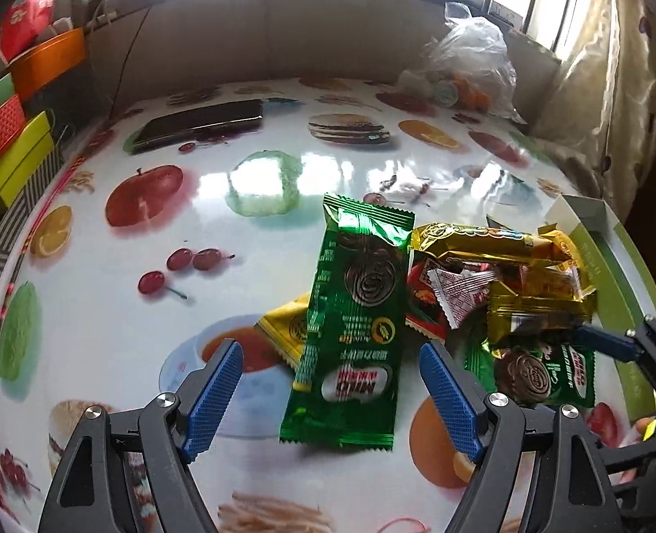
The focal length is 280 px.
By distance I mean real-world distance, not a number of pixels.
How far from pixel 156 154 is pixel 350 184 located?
0.687 ft

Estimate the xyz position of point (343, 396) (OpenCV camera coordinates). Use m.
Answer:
(0.007, 0.057, 0.111)

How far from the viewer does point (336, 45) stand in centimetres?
38.3

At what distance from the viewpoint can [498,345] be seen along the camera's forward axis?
13.1 cm

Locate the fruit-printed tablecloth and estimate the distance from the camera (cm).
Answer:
(128, 284), 14.9 cm

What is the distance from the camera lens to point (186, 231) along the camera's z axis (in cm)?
17.9

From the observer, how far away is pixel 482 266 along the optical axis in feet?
0.492

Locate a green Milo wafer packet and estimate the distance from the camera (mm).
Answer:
[353,329], 120 mm

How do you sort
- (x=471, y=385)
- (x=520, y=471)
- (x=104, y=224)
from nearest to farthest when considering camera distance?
1. (x=471, y=385)
2. (x=520, y=471)
3. (x=104, y=224)

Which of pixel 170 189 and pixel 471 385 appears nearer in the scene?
pixel 471 385

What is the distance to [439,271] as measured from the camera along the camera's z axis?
143 millimetres

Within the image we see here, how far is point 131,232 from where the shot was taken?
0.572 feet

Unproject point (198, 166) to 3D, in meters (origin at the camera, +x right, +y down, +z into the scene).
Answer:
(-0.120, -0.093, 0.225)

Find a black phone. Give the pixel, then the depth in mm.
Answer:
[200, 121], 267 mm

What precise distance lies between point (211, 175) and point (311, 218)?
10.4cm

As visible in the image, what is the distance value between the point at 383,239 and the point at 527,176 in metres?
0.293

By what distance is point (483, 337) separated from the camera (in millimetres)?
135

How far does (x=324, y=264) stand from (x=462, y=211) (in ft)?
0.502

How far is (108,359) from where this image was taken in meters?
0.119

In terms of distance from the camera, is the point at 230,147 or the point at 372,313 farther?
the point at 230,147
